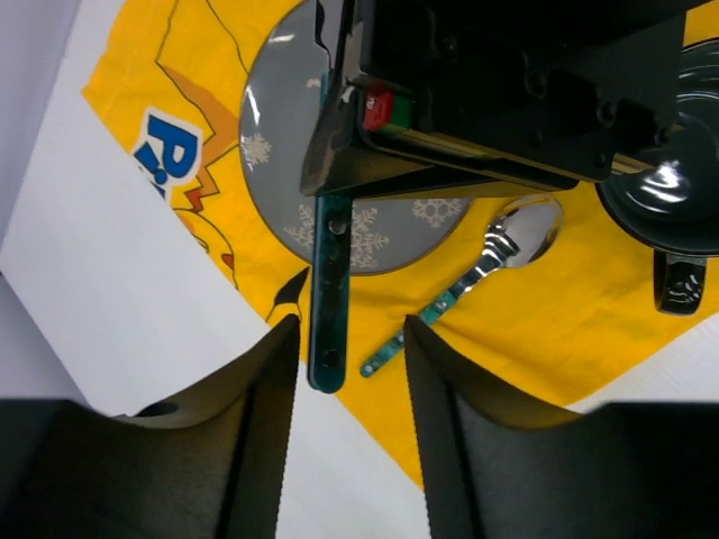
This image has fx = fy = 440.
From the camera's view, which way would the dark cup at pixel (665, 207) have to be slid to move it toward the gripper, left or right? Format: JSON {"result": "left"}
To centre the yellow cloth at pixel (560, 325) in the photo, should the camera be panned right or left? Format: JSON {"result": "right"}
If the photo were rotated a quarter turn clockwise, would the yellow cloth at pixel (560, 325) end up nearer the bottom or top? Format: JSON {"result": "bottom"}
